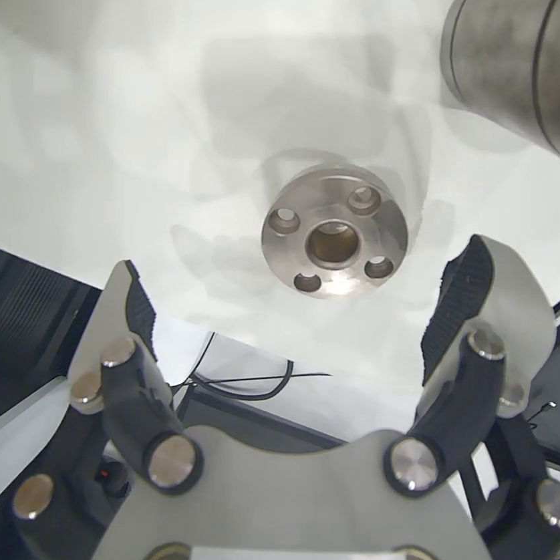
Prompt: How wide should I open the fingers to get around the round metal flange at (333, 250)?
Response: 52 millimeters.

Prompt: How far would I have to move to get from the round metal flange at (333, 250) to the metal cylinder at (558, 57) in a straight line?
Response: 85 millimeters.

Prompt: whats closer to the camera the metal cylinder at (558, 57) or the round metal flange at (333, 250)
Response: The metal cylinder.

